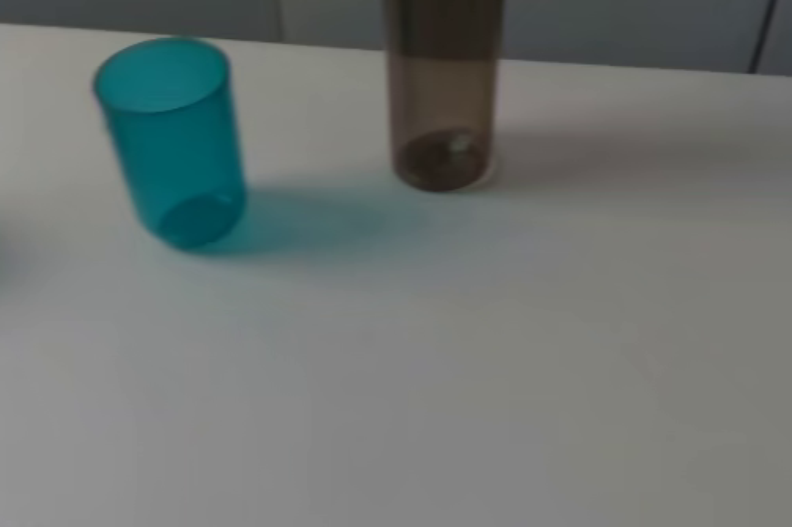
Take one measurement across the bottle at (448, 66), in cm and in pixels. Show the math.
True size ≈ 6.0 cm
Edge pixels: (388, 66), (496, 66)
Apparent size = 496 - 388 = 108 px
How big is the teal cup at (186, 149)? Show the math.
True size ≈ 11.4 cm
Edge pixels: (148, 41), (218, 240)
Apparent size = √((218 - 148)² + (240 - 41)²) = 211 px
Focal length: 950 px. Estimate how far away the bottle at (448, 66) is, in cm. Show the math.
Depth = focal length × true size / apparent size = 950 × 6.0 / 108 = 52.8 cm
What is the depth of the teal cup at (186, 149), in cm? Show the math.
Depth = focal length × true size / apparent size = 950 × 11.4 / 211 = 51.3 cm
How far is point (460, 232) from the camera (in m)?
0.551
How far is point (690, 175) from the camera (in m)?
0.579
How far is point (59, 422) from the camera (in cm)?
46.7
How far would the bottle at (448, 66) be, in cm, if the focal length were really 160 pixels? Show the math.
Depth = focal length × true size / apparent size = 160 × 6.0 / 108 = 8.9 cm
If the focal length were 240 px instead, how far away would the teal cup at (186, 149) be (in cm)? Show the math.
Depth = focal length × true size / apparent size = 240 × 11.4 / 211 = 13.0 cm
